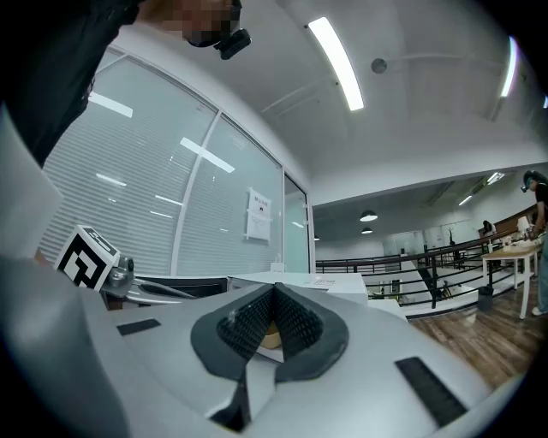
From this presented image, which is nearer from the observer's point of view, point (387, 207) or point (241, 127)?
point (241, 127)

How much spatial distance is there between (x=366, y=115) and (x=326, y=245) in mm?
4348

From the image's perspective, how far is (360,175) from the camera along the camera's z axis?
2.103 m

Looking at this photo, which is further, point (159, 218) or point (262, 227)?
point (262, 227)

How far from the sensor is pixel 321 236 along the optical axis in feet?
16.131

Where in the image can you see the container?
(271, 337)

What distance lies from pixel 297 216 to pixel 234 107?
1.726 m

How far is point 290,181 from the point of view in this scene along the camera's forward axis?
2.061 metres

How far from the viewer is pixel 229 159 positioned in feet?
3.446

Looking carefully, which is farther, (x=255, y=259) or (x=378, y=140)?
(x=378, y=140)

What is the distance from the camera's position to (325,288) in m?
0.258

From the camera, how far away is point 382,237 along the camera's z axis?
12.521ft

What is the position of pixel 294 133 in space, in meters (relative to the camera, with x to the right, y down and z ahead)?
(0.420, -1.821, 2.452)

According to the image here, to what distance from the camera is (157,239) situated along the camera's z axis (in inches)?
21.77

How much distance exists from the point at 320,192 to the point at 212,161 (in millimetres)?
2149

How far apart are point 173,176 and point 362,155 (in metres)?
2.989

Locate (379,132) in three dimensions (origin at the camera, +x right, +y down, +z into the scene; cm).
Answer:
(222.2, -184.2, 197.4)

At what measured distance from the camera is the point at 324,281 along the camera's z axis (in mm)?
334
